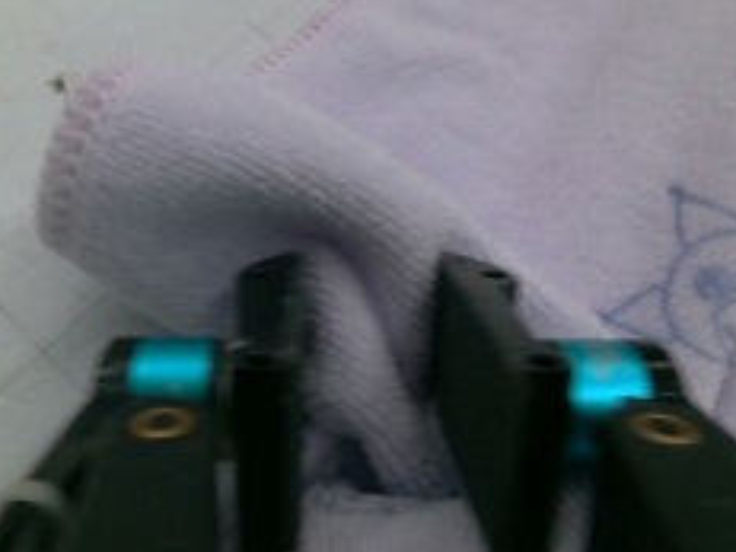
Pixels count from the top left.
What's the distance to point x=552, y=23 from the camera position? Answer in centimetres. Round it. Around 17 centimetres.
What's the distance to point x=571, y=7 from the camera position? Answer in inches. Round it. Its depth is about 7 inches.
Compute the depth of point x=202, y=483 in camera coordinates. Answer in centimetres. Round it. 6 centimetres.
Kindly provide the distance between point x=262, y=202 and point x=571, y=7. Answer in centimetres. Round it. roughly 11 centimetres
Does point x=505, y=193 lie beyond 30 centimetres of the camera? No.
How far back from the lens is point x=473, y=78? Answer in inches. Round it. Looks like 6 inches.
